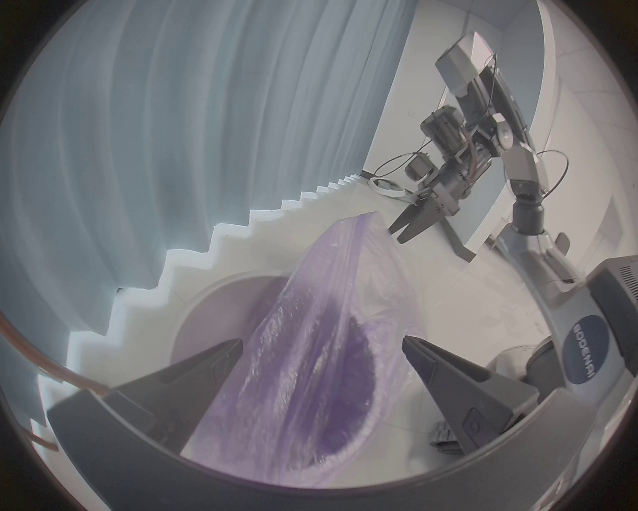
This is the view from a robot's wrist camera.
Checking: how far is the point at [445, 234] from my camera right now?
Options: 266.2 cm | 70.4 cm | 136.9 cm
=> 136.9 cm
What's the range from the camera to the point at [422, 298]?
Options: 61.9 cm | 38.5 cm
=> 61.9 cm
How far do you reckon the point at [250, 251] is from the point at [381, 186]?
Options: 669.4 cm | 169.7 cm | 337.0 cm
=> 169.7 cm
Need depth of the point at [220, 190] from the camera.
Options: 6.4 cm | 26.4 cm | 53.3 cm | 13.0 cm
=> 53.3 cm
Is the distance from the camera to the point at [398, 141] greater than the distance to the point at [250, 251]?
Options: No | Yes
=> Yes
